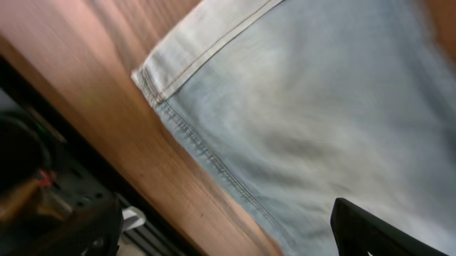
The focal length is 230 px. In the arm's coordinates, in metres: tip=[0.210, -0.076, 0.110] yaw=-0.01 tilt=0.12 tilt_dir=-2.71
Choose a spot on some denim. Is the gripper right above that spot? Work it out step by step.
Denim: at (309, 114)
Where the gripper would land: (244, 98)
Gap right in the picture ≈ 0.058 m
Gap up in the picture ≈ -0.010 m
Picture right, in the arm's axes = (cos(yaw), sin(yaw)) = (cos(-0.01), sin(-0.01)) = (1.000, -0.010)
Picture up, in the arm's axes = (-sin(yaw), cos(yaw)) = (0.010, 1.000)
Move = gap right × picture right + gap up × picture up = 0.058 × (1.000, -0.010) + (-0.010) × (0.010, 1.000) = (0.058, -0.011) m
Goal = tip + move = (0.210, -0.076) + (0.058, -0.011) = (0.268, -0.087) m
Distance to move = √(0.058² + (-0.011)²) = 0.059 m
Lined up (within 0.02 m)? 0.059 ≥ 0.02, so no
